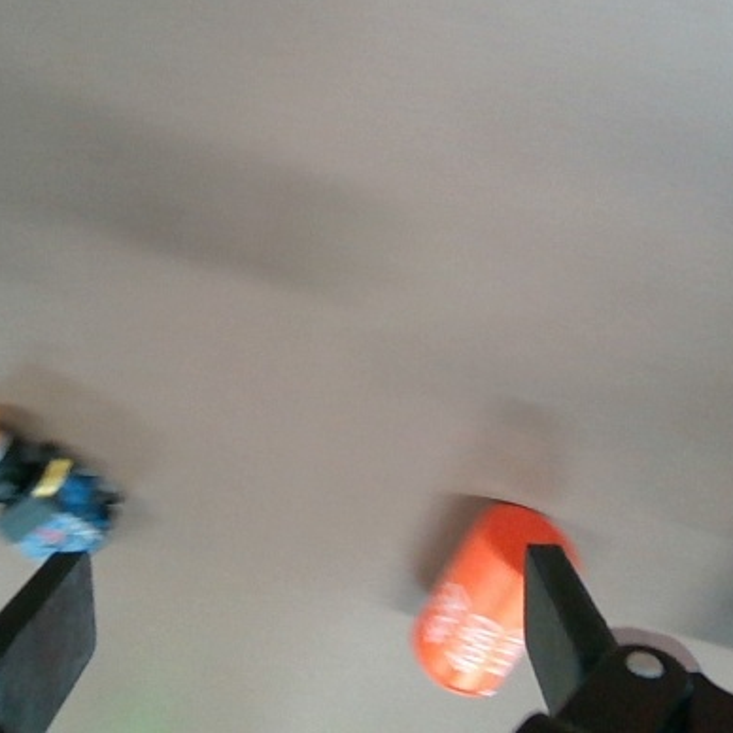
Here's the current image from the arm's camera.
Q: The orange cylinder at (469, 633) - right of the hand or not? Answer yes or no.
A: yes
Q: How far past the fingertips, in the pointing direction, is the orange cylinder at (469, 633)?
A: About 146 mm, forward only.
